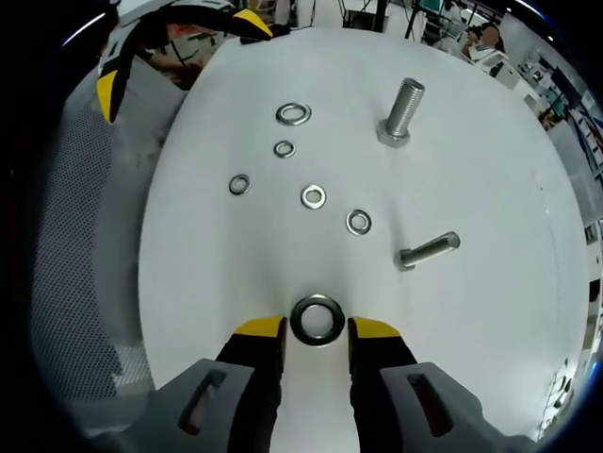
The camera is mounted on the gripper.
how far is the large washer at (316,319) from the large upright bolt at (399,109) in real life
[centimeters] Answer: around 17.0 cm
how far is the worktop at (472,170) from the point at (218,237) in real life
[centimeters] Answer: around 26.1 cm
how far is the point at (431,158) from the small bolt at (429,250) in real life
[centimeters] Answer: around 12.0 cm
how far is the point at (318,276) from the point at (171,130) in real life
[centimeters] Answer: around 23.7 cm
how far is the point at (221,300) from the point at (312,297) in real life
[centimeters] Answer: around 6.4 cm
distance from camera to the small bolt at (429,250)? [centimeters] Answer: around 9.4 cm
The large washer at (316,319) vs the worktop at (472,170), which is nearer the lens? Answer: the large washer
